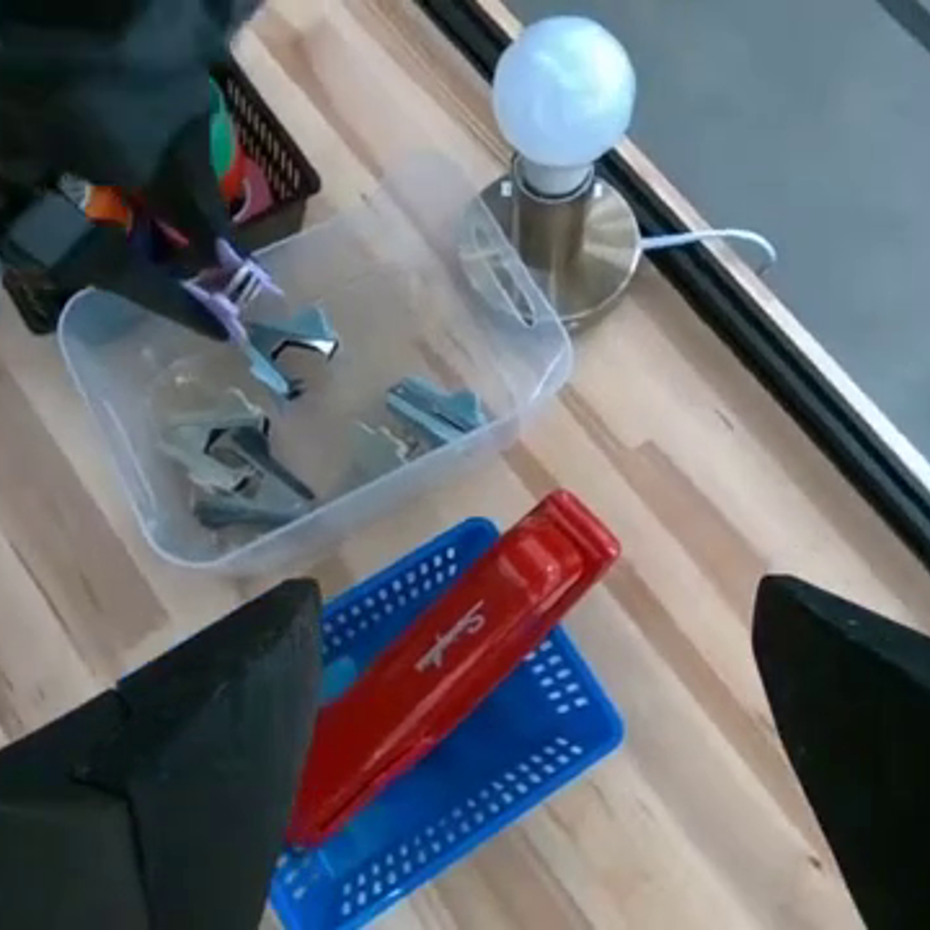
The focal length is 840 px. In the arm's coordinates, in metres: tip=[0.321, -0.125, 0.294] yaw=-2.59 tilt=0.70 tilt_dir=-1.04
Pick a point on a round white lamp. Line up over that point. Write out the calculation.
Round white lamp: pixel (564, 94)
Where the gripper would land: (487, 720)
Gap right in the picture ≈ 0.026 m
Gap up in the picture ≈ 0.231 m
Picture right, in the arm's axes = (cos(yaw), sin(yaw)) = (cos(-2.59), sin(-2.59)) = (-0.852, -0.524)
Picture up, in the arm's axes = (-sin(yaw), cos(yaw)) = (0.524, -0.852)
Move = gap right × picture right + gap up × picture up = 0.026 × (-0.852, -0.524) + 0.231 × (0.524, -0.852) = (0.099, -0.210) m
Target = tip + move = (0.321, -0.125) + (0.099, -0.210) = (0.420, -0.335) m
Length of the move = √(0.099² + (-0.210)²) = 0.232 m
Lined up already (within 0.02 m)? 0.232 ≥ 0.02, so no
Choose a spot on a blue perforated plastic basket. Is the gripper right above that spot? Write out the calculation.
Blue perforated plastic basket: pixel (520, 750)
Where the gripper would land: (487, 720)
Gap right in the picture ≈ 0.015 m
Gap up in the picture ≈ -0.013 m
Picture right, in the arm's axes = (cos(yaw), sin(yaw)) = (cos(-2.59), sin(-2.59)) = (-0.852, -0.524)
Picture up, in the arm's axes = (-sin(yaw), cos(yaw)) = (0.524, -0.852)
Move = gap right × picture right + gap up × picture up = 0.015 × (-0.852, -0.524) + (-0.013) × (0.524, -0.852) = (-0.020, 0.003) m
Target = tip + move = (0.321, -0.125) + (-0.020, 0.003) = (0.301, -0.122) m
Length of the move = √((-0.020)² + 0.003²) = 0.02022 m
Lined up (within 0.02 m)? 0.02022 ≥ 0.02, so no
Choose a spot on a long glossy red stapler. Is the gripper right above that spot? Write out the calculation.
Long glossy red stapler: pixel (445, 657)
Where the gripper would land: (487, 720)
Gap right in the picture ≈ -0.018 m
Gap up in the picture ≈ 0.017 m
Picture right, in the arm's axes = (cos(yaw), sin(yaw)) = (cos(-2.59), sin(-2.59)) = (-0.852, -0.524)
Picture up, in the arm's axes = (-sin(yaw), cos(yaw)) = (0.524, -0.852)
Move = gap right × picture right + gap up × picture up = -0.018 × (-0.852, -0.524) + 0.017 × (0.524, -0.852) = (0.024, -0.005) m
Target = tip + move = (0.321, -0.125) + (0.024, -0.005) = (0.345, -0.130) m
Length of the move = √(0.024² + (-0.005)²) = 0.025 m
Lined up (within 0.02 m)? 0.025 ≥ 0.02, so no
